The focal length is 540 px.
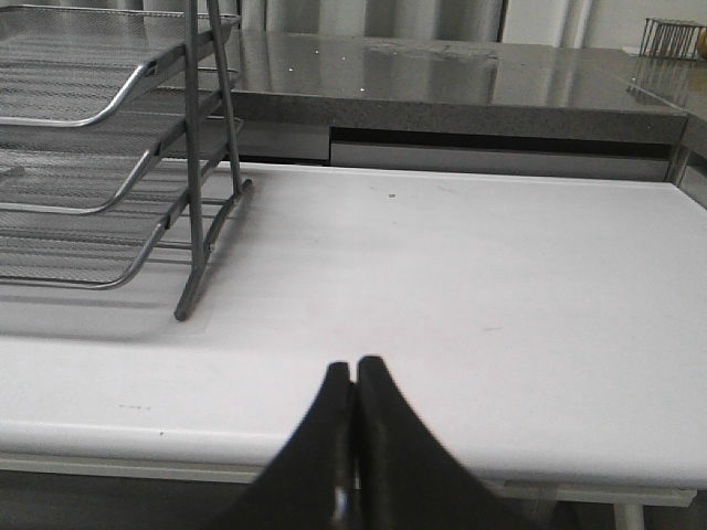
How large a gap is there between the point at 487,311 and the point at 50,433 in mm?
327

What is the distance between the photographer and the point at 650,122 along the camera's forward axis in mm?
694

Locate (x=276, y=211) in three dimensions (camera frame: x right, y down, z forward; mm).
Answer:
(-83, -46, 613)

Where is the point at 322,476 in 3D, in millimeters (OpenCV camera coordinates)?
(-4, 29, 71)

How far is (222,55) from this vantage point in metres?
0.513

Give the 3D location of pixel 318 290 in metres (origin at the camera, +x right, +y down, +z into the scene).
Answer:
(-0.028, 0.034, 0.475)

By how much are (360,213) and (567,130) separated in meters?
0.302

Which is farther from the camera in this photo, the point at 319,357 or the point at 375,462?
the point at 319,357

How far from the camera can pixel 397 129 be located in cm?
70.8

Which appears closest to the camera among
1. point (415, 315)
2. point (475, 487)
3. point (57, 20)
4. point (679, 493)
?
point (475, 487)

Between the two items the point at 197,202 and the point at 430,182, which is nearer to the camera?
the point at 197,202

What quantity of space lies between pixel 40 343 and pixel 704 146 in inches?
28.99

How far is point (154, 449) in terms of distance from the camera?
331 mm

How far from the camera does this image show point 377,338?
1.379 feet

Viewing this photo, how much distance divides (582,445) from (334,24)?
3.606 ft

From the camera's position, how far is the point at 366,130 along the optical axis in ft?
2.387

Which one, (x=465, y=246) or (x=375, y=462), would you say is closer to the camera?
(x=375, y=462)

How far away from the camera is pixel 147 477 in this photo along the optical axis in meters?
0.340

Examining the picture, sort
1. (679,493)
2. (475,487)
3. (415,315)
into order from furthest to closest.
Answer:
(415,315), (679,493), (475,487)

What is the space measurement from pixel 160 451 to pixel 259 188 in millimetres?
389

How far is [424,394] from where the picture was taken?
0.370 meters

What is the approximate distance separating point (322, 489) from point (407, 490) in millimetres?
11

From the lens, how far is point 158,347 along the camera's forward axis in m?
0.401
